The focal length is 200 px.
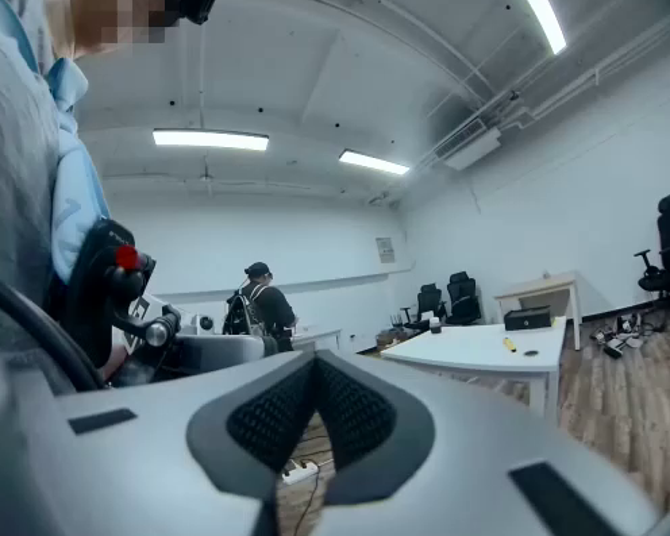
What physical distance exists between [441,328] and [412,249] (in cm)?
350.7

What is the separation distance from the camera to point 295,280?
3.384 metres

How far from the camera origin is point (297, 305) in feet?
11.163

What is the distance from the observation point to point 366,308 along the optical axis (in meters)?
4.025

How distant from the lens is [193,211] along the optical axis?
2734mm

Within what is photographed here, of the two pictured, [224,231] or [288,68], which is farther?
[224,231]

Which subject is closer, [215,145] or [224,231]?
[215,145]

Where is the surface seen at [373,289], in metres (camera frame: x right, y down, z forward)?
(0.793, 0.447, 4.179)

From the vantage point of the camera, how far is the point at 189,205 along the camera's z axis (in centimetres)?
271.1

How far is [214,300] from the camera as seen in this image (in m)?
2.737

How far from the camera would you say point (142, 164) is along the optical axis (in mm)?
2015

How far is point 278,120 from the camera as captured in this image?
2.200m

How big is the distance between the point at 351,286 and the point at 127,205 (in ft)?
13.947

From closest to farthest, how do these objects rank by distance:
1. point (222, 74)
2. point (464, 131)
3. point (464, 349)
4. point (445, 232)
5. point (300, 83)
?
1. point (464, 349)
2. point (222, 74)
3. point (300, 83)
4. point (464, 131)
5. point (445, 232)

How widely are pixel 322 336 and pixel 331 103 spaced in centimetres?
297.5

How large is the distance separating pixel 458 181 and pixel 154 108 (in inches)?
192.50

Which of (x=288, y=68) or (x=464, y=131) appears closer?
(x=288, y=68)

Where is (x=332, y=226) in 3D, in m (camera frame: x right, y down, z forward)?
(-0.033, -0.821, 3.925)

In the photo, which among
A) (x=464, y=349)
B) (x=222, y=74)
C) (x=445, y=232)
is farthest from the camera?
(x=445, y=232)

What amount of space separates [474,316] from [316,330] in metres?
2.529

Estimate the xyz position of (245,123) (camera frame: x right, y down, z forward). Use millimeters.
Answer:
(-1086, -1793, 2003)

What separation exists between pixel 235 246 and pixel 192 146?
164.9 centimetres

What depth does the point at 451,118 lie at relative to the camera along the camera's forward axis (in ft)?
8.485
